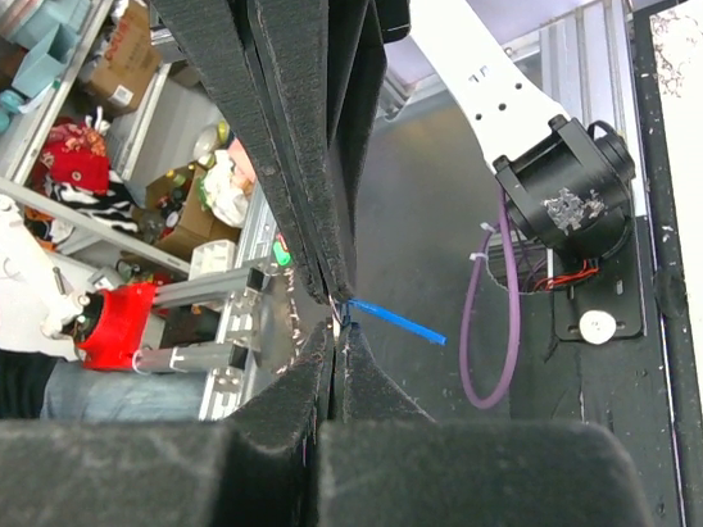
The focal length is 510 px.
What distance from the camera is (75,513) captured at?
3.0 cm

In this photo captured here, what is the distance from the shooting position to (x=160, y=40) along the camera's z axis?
0.155 metres

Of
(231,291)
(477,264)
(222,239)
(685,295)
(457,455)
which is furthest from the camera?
(222,239)

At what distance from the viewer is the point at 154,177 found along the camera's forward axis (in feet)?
7.833

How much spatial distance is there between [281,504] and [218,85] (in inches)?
3.32

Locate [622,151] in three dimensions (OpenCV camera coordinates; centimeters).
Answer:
(18.9, -7.8, 34.4)

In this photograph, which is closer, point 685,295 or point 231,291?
point 685,295

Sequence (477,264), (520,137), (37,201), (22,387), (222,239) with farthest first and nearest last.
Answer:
(222,239), (37,201), (22,387), (477,264), (520,137)

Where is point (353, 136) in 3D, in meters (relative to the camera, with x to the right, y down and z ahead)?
(0.001, -0.035, 0.141)

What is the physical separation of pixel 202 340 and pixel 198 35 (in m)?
0.754

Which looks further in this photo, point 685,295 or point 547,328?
point 547,328

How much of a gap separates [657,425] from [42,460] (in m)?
0.435

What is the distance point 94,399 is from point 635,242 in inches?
33.63

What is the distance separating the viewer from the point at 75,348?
942 mm

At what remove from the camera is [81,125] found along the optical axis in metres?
1.808

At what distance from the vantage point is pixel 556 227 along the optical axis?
35.6 cm

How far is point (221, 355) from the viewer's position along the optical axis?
70.2 centimetres

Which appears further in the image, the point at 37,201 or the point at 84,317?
the point at 37,201

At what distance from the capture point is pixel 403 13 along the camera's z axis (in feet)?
0.484

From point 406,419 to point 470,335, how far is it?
1.441 ft

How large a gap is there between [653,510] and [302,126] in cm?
39.2

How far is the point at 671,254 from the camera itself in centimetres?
41.3

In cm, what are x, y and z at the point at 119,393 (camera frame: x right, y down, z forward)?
(-39.3, 22.0, 85.6)
